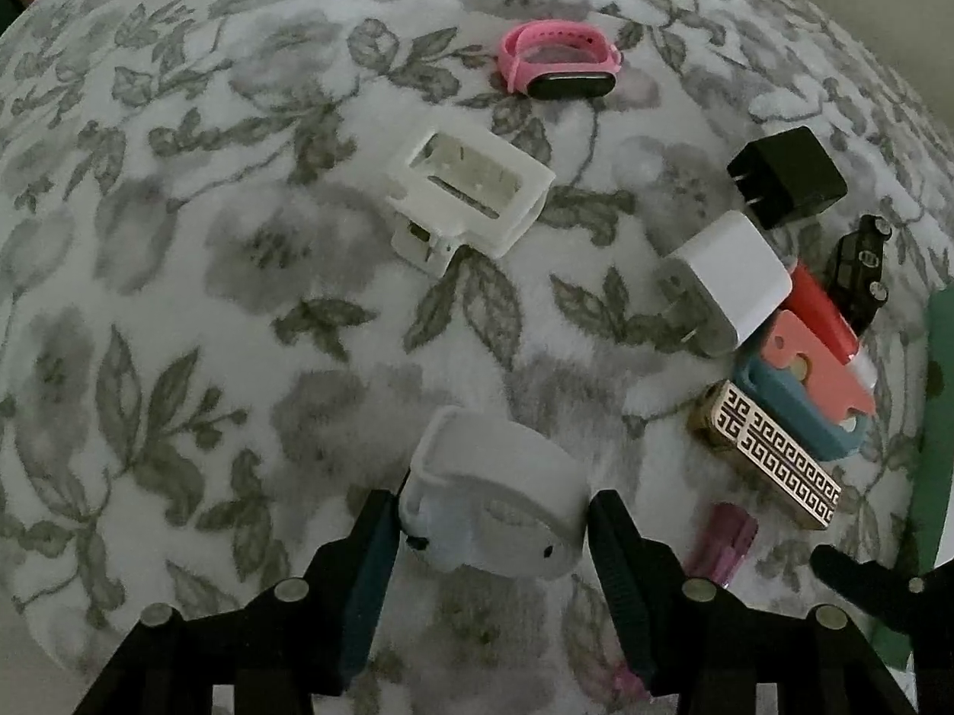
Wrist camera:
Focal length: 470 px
If the camera were level and pointing due south, would the white charger at (x=728, y=286) be toward the west or east?
Answer: West.
Which side of the black charger at (x=789, y=176) would I tap, right or left as seen in the image, to move it farther from the white smartwatch?
Answer: Left.
Which side edge of the frame is the white charger at (x=728, y=286) farthest from: right or left?
Answer: Left.
Which word wrongly describes where the white clip is relative to the black charger at (x=789, y=176), left or right?
Answer: Right.
